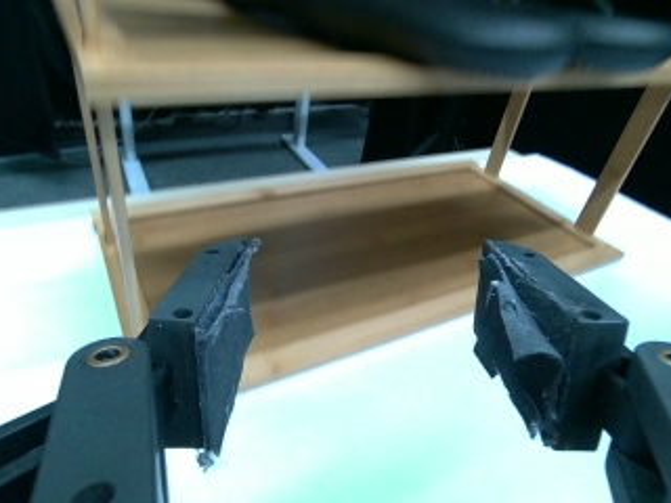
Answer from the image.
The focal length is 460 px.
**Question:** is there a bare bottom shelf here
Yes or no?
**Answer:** yes

